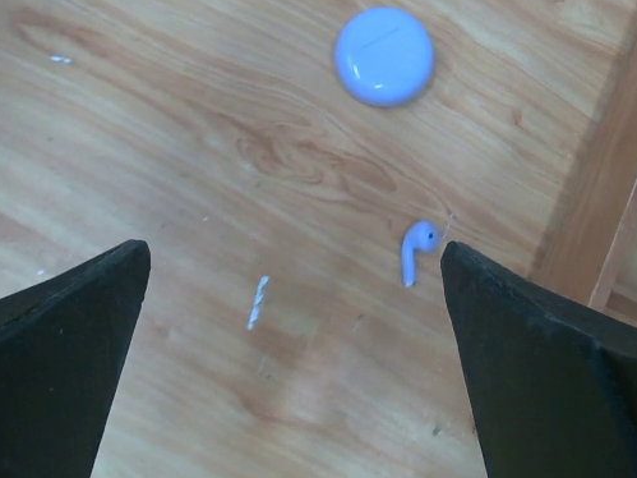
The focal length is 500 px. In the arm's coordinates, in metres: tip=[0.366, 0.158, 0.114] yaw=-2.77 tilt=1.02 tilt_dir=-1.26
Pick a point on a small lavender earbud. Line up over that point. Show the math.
Small lavender earbud: at (423, 237)
Going straight down, the gripper lands at: (283, 259)
Offset right in the picture: about 0.068 m
Offset up in the picture: about 0.011 m
Picture right, in the arm's axes = (cos(yaw), sin(yaw)) = (cos(-2.77), sin(-2.77)) = (-0.932, -0.363)
Picture up, in the arm's axes = (-sin(yaw), cos(yaw)) = (0.363, -0.932)
Move = offset right * picture right + offset up * picture up = 0.068 * (-0.932, -0.363) + 0.011 * (0.363, -0.932) = (-0.059, -0.035) m
New position = tip + move = (0.366, 0.158) + (-0.059, -0.035) = (0.307, 0.123) m
Distance to move = sqrt((-0.059)^2 + (-0.035)^2) = 0.069 m
Lined up already (within 0.02 m)? 0.069 >= 0.02, so no
